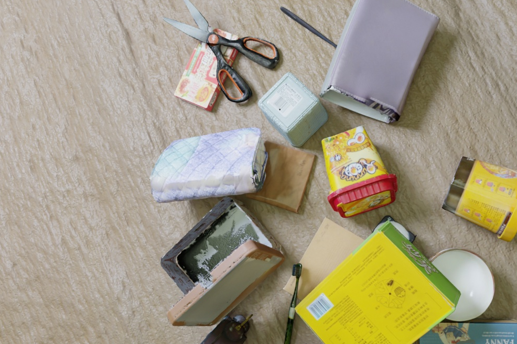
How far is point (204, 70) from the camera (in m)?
0.92
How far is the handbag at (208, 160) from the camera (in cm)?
84.5
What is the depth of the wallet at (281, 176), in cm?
88.2
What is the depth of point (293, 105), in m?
0.80
